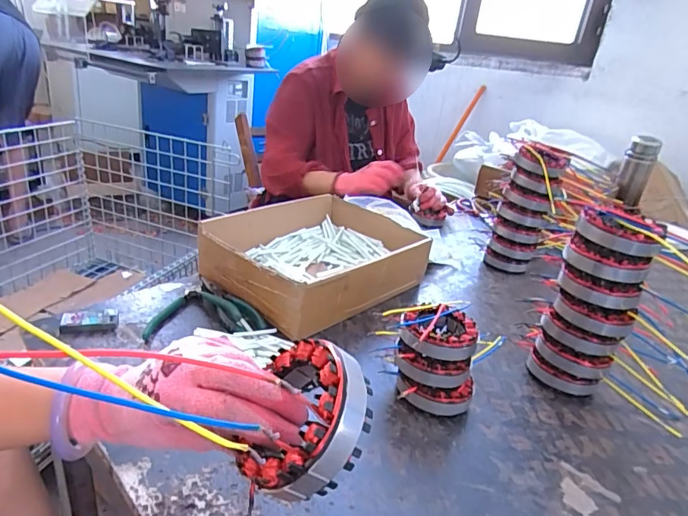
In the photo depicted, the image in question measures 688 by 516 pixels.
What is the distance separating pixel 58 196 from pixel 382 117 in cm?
108.6

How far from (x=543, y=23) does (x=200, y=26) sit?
1.31 m

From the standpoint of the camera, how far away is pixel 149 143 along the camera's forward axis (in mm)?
1384

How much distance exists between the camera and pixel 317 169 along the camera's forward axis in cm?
112.9

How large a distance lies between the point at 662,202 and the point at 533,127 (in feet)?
1.43

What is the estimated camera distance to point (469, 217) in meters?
1.18

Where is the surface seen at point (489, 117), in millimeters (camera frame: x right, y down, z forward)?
(598, -585, 2015)

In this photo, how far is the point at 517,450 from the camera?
51.8 centimetres

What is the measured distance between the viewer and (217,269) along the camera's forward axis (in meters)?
0.70

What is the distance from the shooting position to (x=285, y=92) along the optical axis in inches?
44.46

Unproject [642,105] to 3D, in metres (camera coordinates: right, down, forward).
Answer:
(1.046, -0.539, 1.750)

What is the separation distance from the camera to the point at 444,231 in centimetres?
109.3

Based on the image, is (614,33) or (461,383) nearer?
(461,383)

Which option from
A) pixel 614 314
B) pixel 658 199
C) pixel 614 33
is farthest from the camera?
pixel 614 33

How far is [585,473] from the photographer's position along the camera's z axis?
0.51 metres

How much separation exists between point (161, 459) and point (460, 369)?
32.2cm

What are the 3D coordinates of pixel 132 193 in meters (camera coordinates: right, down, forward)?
(-0.702, -0.215, 1.518)

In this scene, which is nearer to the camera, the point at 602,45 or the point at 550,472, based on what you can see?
the point at 550,472

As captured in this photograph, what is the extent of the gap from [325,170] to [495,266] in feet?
1.47

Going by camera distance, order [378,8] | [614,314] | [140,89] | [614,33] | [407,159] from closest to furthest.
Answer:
[614,314] < [378,8] < [407,159] < [614,33] < [140,89]

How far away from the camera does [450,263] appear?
3.009 ft

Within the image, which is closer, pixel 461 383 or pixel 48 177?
pixel 461 383

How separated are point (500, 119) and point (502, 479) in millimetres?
1779
